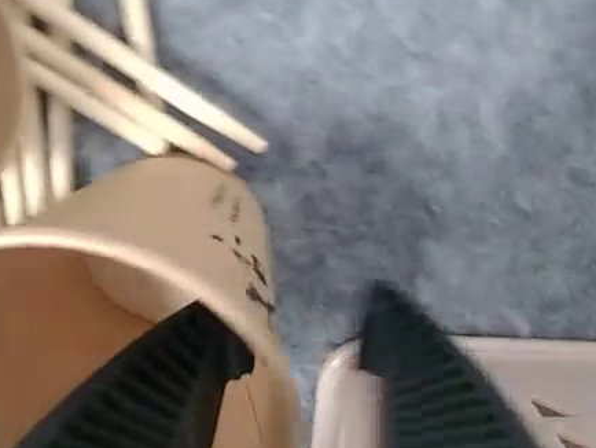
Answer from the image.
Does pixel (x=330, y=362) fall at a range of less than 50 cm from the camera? yes
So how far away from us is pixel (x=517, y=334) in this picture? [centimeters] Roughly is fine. 21 cm
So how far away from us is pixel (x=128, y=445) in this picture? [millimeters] 88 mm
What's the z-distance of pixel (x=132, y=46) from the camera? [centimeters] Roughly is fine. 17 cm
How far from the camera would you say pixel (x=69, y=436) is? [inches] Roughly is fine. 3 in
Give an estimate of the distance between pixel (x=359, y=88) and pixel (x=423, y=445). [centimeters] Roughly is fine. 11 cm
